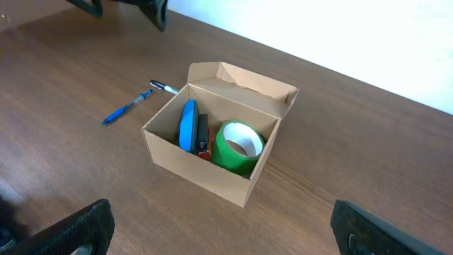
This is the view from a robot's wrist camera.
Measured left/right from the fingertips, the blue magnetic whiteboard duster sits 6.5 cm left.
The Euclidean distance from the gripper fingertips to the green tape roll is 34.7 cm.
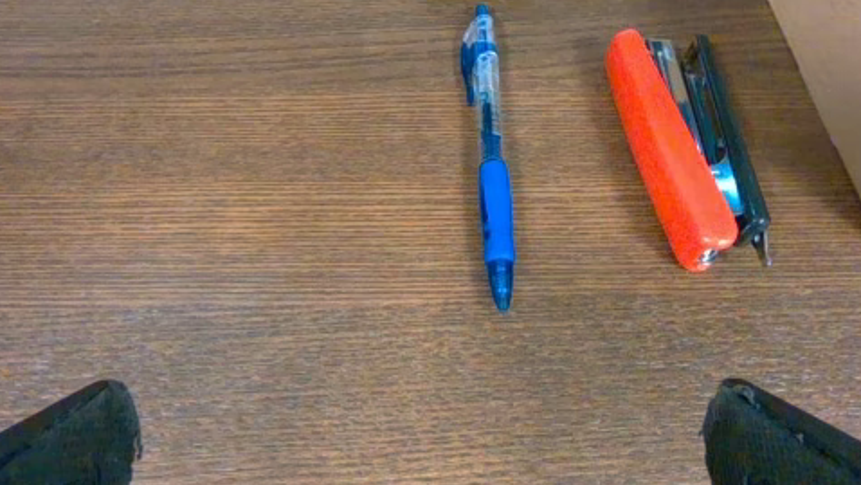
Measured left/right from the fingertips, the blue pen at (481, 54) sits 2.3 cm right.
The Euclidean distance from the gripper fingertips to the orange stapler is 16.7 cm.
